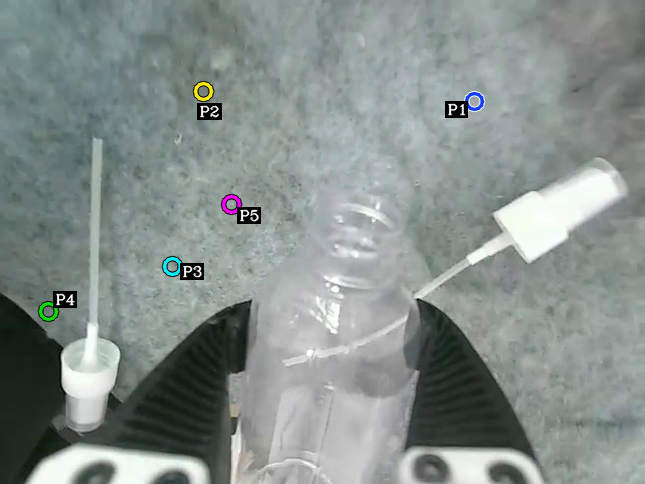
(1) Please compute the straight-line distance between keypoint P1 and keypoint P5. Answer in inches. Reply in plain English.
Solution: Looks like 4.0 inches.
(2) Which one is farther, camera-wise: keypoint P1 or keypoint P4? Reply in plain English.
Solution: I think keypoint P4.
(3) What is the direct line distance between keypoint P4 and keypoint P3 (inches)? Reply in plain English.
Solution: About 2.5 inches, straight-line.
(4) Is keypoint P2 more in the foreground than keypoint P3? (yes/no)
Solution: yes
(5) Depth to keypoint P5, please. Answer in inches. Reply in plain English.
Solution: I'd say 7.3 inches.
